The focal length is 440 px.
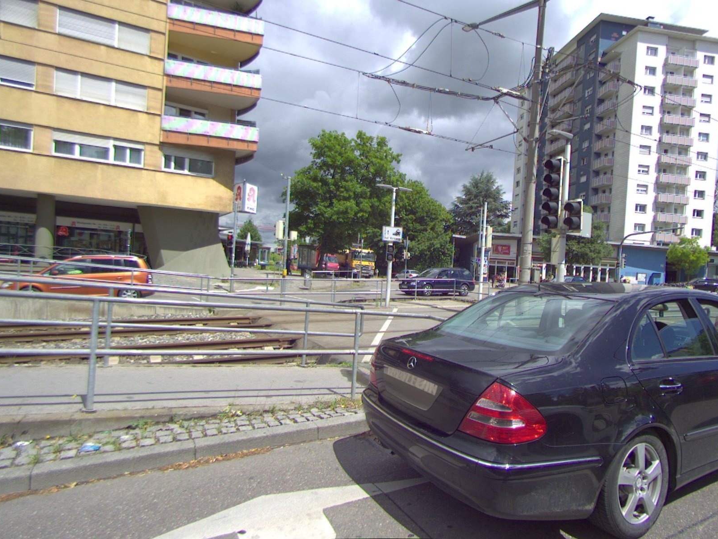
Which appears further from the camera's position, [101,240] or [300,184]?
[300,184]

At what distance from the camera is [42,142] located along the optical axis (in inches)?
865

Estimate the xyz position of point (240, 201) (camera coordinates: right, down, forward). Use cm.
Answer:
(-633, -347, 2425)

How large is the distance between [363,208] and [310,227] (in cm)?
397

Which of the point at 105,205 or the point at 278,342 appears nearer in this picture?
the point at 278,342

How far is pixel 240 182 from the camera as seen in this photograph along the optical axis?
24328 mm

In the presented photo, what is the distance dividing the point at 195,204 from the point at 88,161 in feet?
16.9

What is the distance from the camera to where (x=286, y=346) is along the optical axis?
29.5 ft

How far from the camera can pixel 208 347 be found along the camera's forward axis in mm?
8368

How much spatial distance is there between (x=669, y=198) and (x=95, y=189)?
7103cm

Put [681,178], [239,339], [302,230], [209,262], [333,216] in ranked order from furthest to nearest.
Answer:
[681,178] → [302,230] → [333,216] → [209,262] → [239,339]

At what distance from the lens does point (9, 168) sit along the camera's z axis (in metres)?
21.5

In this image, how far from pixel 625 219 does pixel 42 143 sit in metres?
67.5

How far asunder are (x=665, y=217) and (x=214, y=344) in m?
72.5

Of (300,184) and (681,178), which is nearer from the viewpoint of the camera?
(300,184)

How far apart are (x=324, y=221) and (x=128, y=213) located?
12041 mm

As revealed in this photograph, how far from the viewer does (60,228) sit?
2564 cm

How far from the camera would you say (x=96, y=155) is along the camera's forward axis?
22894mm

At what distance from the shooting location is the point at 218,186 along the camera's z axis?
25.0 m

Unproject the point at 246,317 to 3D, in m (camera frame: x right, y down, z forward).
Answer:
(-3.06, 1.27, 12.31)

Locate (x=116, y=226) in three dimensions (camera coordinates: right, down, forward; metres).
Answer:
(-14.01, -2.42, 26.70)

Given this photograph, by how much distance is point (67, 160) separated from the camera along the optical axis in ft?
73.2

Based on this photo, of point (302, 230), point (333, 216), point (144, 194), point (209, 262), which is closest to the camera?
point (144, 194)
